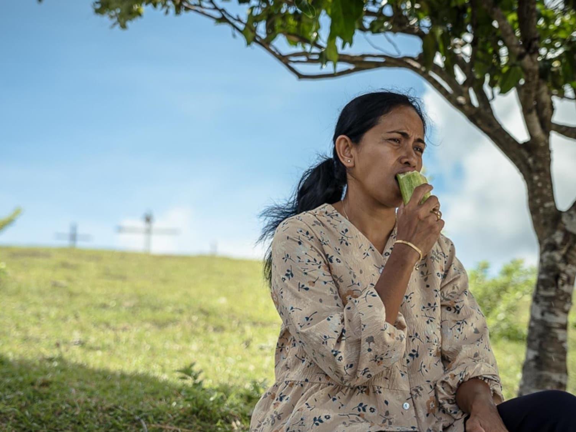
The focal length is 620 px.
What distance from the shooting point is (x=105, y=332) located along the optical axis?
8.20m

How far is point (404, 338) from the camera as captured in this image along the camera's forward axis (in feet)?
7.30

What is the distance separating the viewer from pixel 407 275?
2268mm

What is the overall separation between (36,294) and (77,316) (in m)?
1.95

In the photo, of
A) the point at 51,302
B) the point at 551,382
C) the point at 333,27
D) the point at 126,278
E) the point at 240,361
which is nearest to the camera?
the point at 333,27

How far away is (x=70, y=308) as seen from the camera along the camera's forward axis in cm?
965

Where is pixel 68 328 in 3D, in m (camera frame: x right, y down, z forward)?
(-2.97, 1.53, 8.27)

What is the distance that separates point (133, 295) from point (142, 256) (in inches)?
284

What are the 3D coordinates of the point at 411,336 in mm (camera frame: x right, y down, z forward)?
(500, 492, 2530)

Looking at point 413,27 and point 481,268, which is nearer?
point 413,27

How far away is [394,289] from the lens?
2239 millimetres

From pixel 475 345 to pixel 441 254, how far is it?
42cm

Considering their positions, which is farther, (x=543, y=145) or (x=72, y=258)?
(x=72, y=258)

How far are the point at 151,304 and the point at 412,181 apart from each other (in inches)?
345

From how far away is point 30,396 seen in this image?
4.63 m

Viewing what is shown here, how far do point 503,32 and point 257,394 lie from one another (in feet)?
10.7

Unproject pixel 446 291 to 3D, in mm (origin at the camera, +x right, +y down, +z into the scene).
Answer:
(703, 334, 2762)

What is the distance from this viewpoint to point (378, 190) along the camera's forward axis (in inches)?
101

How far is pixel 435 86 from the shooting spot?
206 inches

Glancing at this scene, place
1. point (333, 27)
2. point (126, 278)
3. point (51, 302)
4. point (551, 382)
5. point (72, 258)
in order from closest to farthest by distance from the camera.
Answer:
point (333, 27) < point (551, 382) < point (51, 302) < point (126, 278) < point (72, 258)

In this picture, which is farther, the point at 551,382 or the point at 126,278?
the point at 126,278

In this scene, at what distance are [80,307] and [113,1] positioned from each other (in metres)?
6.79

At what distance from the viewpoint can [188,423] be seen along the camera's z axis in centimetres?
419
